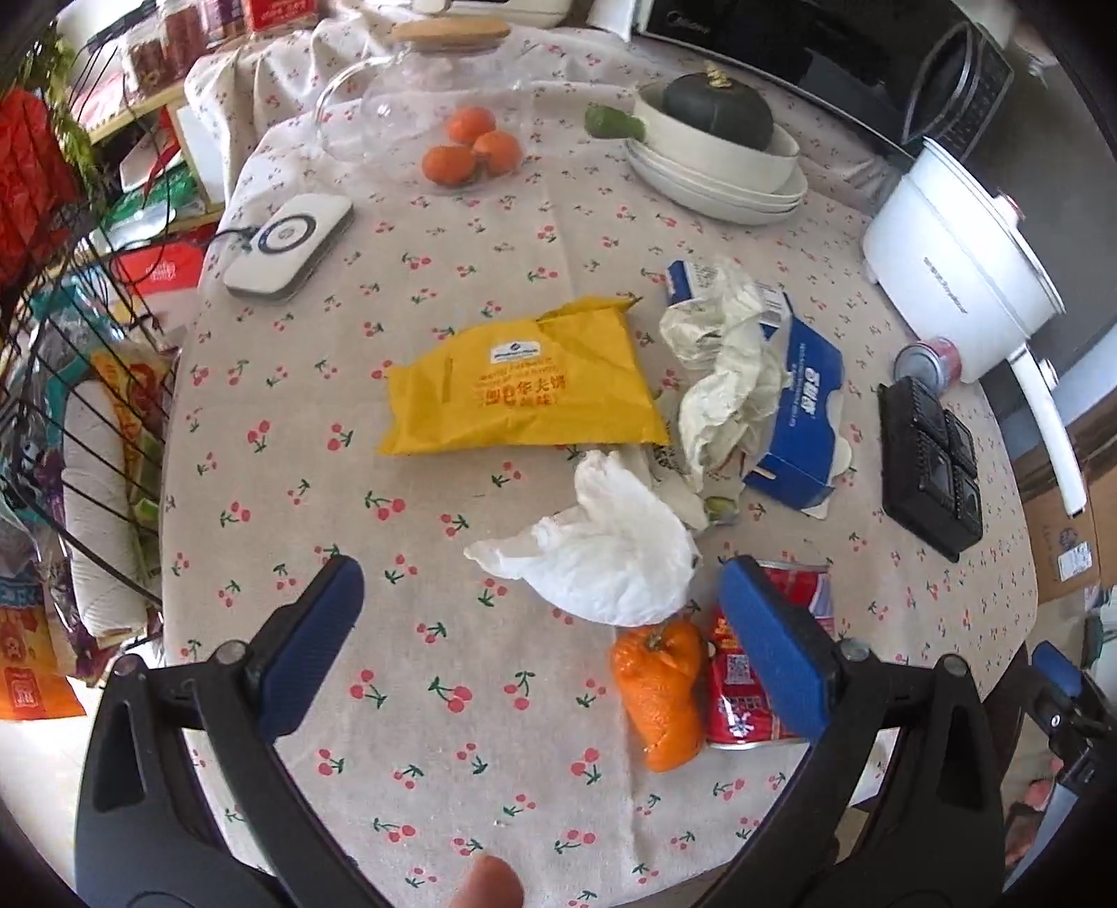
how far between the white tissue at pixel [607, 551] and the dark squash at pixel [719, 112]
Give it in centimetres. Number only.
33.0
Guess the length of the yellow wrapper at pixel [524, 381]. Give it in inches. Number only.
4.5
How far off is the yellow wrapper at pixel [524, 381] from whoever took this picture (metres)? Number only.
0.182
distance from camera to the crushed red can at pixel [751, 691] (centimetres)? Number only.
13.5
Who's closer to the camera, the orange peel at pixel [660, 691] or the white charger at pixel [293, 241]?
orange peel
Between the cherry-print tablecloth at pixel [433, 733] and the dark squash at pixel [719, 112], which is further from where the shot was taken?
dark squash
